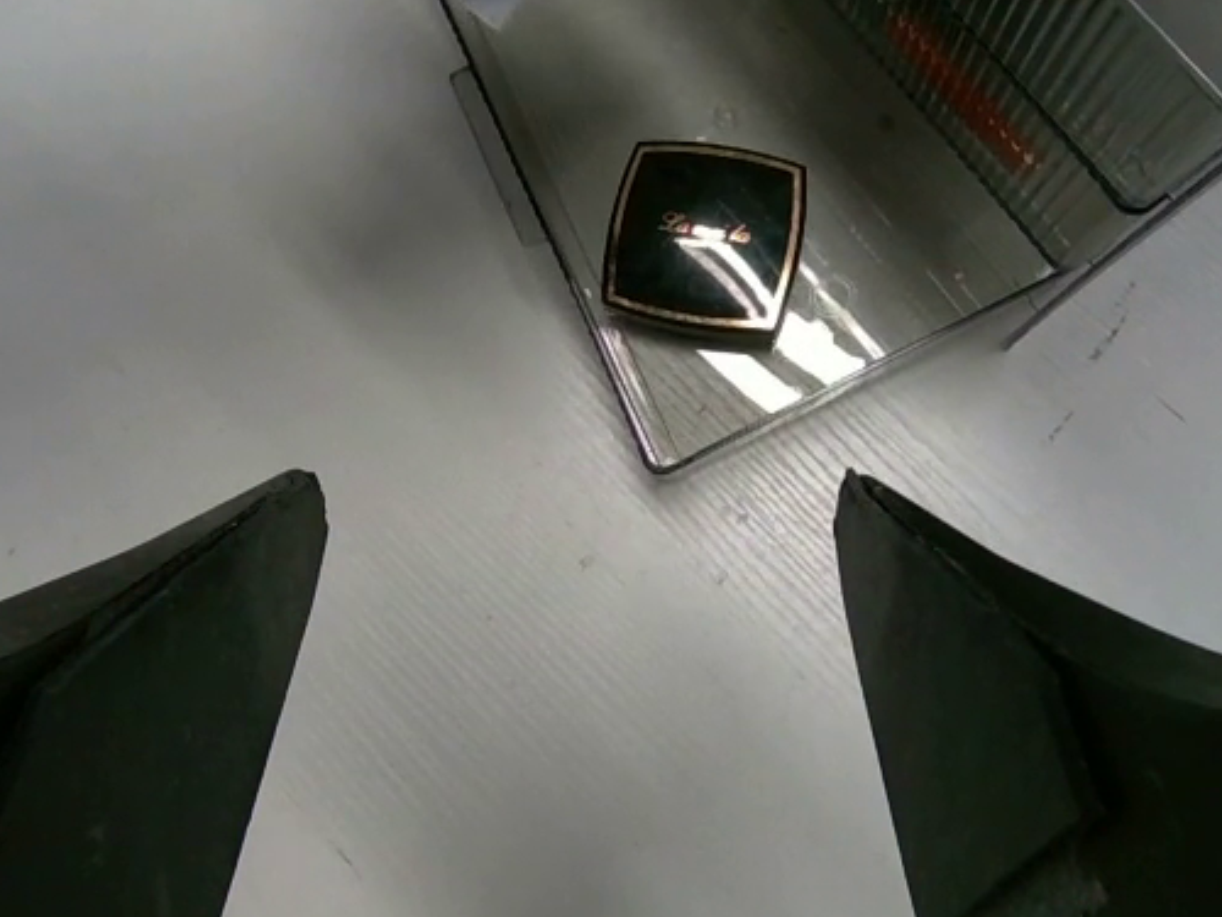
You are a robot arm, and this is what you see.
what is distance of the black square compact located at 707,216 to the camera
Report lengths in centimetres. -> 33.3
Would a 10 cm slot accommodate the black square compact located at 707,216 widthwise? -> Yep.
